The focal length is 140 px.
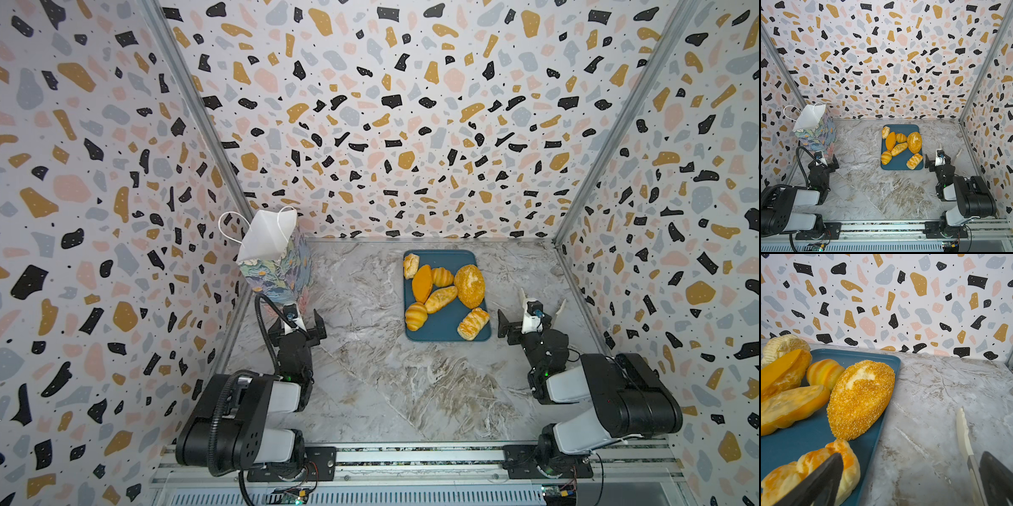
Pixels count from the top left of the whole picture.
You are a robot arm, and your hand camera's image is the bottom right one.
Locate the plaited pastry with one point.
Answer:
[811,469]

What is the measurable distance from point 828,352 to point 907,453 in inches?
14.47

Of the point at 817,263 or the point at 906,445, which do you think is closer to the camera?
the point at 906,445

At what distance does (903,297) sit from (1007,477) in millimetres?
456

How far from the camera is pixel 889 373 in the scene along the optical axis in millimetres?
281

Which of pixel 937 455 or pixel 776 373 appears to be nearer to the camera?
pixel 937 455

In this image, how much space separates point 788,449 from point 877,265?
17.28 inches

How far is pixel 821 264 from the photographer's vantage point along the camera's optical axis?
0.438 meters

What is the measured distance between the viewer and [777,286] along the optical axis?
1.662 feet

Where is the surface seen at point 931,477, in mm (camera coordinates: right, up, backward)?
(59, -119, -176)

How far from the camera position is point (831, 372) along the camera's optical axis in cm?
29.7

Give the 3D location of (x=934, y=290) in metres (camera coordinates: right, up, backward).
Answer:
(0.138, 0.243, -0.390)

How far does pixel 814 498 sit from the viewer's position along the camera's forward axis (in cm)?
7.5

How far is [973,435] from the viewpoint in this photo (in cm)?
21.5

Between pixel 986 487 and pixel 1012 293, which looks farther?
pixel 1012 293

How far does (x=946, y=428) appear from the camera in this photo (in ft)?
0.753

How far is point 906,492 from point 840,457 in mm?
118

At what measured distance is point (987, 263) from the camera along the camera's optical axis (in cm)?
32.5
